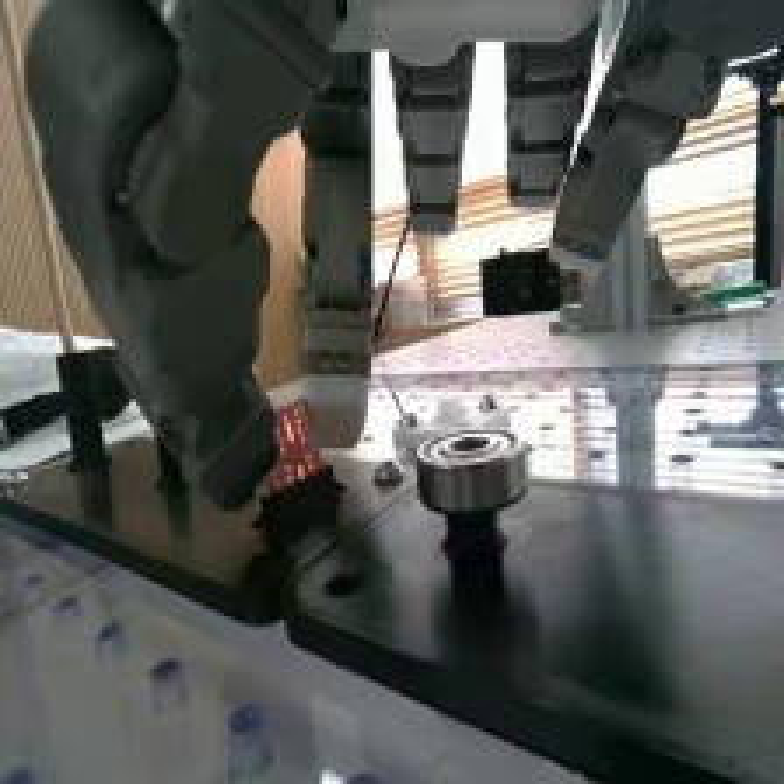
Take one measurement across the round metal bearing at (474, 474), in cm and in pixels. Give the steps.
True size ≈ 2.2 cm
Edges: (418, 474), (526, 474)
Size in pixels = 526 − 418 = 108 px
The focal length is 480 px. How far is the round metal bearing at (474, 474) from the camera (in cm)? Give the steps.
Depth = focal length × true size / size in pixels = 480 × 2.2 / 108 = 9.8 cm
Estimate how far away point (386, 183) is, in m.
3.412
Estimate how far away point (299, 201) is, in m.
3.548
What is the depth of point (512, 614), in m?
0.082
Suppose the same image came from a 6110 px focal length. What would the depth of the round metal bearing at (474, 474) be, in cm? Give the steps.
Depth = focal length × true size / size in pixels = 6110 × 2.2 / 108 = 124.5 cm
